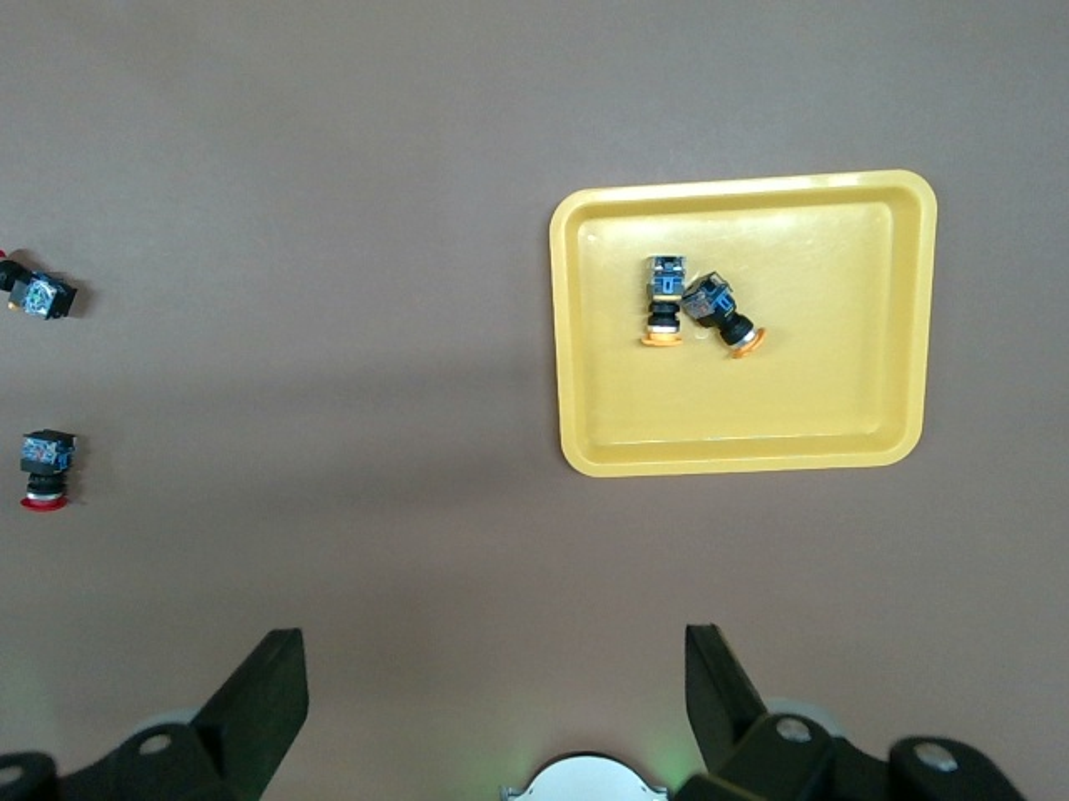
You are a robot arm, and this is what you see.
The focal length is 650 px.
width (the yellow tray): 33.6 cm
